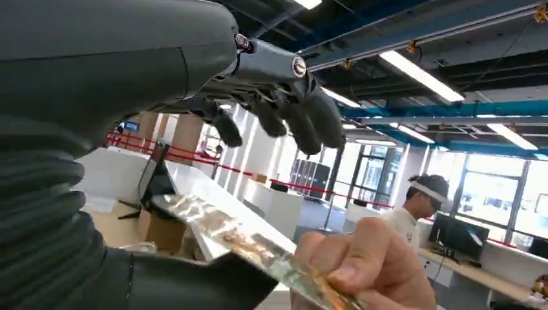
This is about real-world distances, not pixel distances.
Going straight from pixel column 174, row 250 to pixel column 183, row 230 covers 8 centimetres.
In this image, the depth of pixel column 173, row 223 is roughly 96 centimetres.
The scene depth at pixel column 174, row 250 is 96 centimetres.
